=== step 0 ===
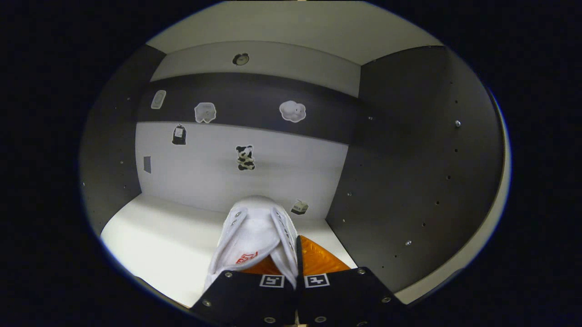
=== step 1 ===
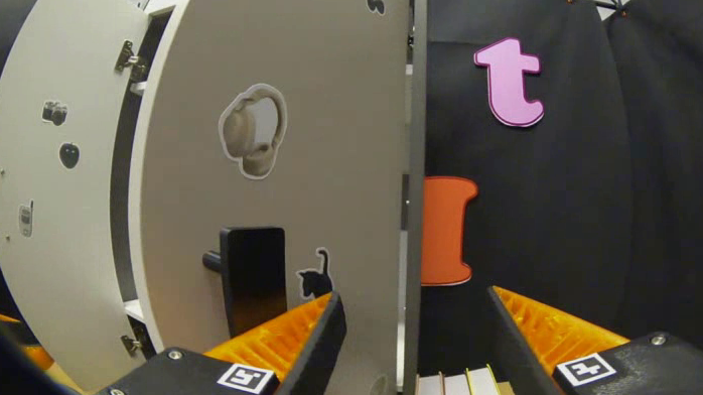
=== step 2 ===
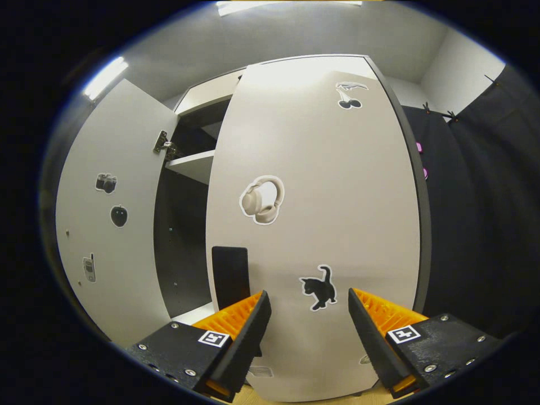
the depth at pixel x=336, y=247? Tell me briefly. Pixel x=336, y=247 has a depth from the camera of 0.190 m.
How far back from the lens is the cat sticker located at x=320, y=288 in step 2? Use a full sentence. Along the camera's viewing axis, the cat sticker located at x=320, y=288 in step 2 is 0.184 m out.
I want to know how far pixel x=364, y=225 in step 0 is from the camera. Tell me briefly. The depth of pixel x=364, y=225 in step 0 is 0.201 m.
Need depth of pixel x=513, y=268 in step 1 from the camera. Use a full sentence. Relative to the camera, pixel x=513, y=268 in step 1 sits at a depth of 0.708 m.
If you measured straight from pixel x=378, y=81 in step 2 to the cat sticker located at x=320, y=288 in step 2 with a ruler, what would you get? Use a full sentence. Pixel x=378, y=81 in step 2 and the cat sticker located at x=320, y=288 in step 2 are 0.432 m apart.
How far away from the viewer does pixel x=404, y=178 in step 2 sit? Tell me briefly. The depth of pixel x=404, y=178 in step 2 is 0.189 m.
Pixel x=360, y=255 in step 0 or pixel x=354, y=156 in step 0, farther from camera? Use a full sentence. Of pixel x=360, y=255 in step 0 and pixel x=354, y=156 in step 0, the more remote from the camera is pixel x=354, y=156 in step 0.
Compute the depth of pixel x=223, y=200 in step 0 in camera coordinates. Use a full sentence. The camera is separated from pixel x=223, y=200 in step 0 by 0.281 m.
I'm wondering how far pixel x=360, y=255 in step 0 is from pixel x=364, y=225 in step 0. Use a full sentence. The distance from pixel x=364, y=225 in step 0 to pixel x=360, y=255 in step 0 is 0.063 m.
